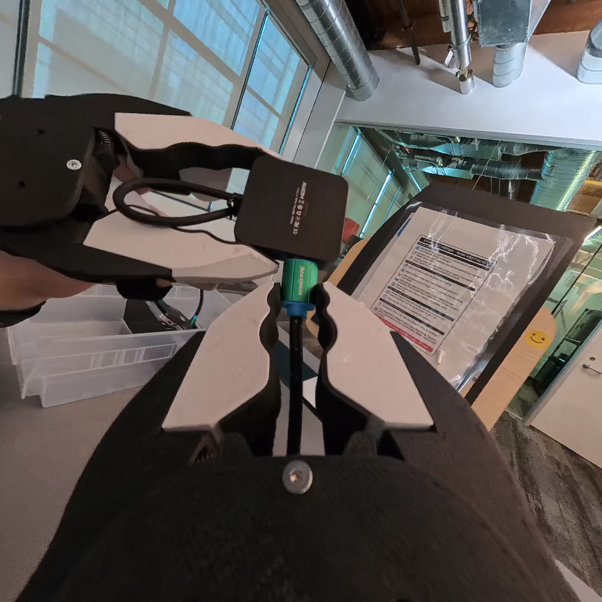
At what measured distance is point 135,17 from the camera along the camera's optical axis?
1944 millimetres

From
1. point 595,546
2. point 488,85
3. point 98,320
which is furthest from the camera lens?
point 488,85

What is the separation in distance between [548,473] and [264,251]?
323.3cm

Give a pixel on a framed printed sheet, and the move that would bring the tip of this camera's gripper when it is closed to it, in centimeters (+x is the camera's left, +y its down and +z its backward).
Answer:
(456,293), offset (-24.9, -0.6, -25.9)

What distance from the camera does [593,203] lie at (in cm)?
370.1

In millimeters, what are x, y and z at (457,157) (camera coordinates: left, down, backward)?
(-2289, -2092, -3692)

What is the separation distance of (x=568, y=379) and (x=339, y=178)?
13.462ft

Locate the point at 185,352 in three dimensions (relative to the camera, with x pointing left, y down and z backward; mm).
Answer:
(39, 17, -85)

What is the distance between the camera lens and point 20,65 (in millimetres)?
1678

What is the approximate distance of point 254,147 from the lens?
149mm

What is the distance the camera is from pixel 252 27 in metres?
2.51

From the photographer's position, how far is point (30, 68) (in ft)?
5.63

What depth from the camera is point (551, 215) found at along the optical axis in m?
0.45

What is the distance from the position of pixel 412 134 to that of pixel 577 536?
4107mm

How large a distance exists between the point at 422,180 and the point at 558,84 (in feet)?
9.92

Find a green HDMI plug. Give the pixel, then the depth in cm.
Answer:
(297, 280), 13.5 cm

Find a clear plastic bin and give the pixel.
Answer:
[81,355]

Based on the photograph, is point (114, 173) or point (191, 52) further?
point (191, 52)

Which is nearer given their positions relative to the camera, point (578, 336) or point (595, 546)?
point (595, 546)

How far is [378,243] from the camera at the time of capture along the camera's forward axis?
499 millimetres
